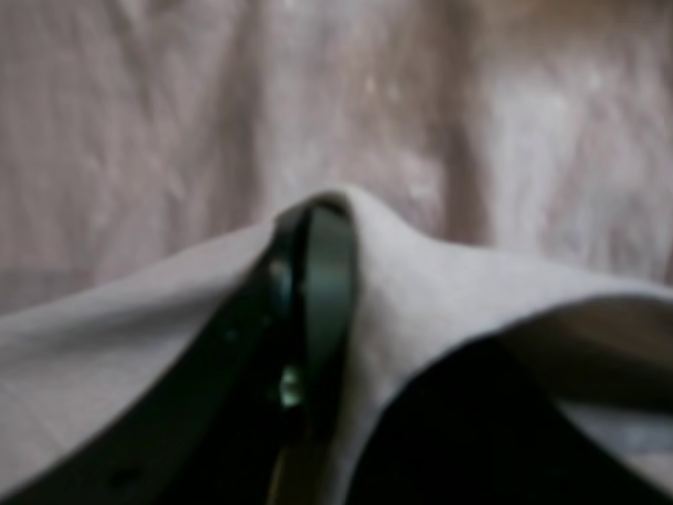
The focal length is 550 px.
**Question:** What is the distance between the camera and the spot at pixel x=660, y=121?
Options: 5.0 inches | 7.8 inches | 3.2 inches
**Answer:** 5.0 inches

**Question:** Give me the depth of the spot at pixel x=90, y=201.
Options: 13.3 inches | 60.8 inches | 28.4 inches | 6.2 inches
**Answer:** 6.2 inches

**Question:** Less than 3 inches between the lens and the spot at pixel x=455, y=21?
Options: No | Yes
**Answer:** No

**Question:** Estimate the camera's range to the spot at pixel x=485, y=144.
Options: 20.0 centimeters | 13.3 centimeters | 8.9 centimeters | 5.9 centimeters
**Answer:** 13.3 centimeters

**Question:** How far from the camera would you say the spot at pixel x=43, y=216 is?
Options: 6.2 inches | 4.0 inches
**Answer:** 6.2 inches

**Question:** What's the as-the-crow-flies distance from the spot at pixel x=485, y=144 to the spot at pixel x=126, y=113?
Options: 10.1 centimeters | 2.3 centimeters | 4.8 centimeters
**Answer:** 10.1 centimeters

